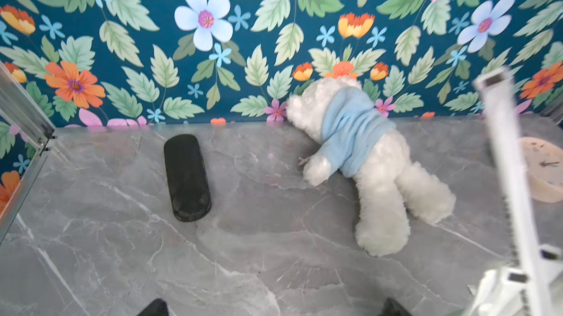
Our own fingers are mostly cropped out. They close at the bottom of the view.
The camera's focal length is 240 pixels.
[request] To center the gripper on the white plush bear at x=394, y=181, go left or right? Answer in a sentence.
[reply] The side of the gripper that the white plush bear is on is the right.
[request] remaining end effector advance to the white plush bear? Answer in a sentence.
[reply] The forward distance from the fingertips along the gripper's axis to the white plush bear is 25.5 cm.
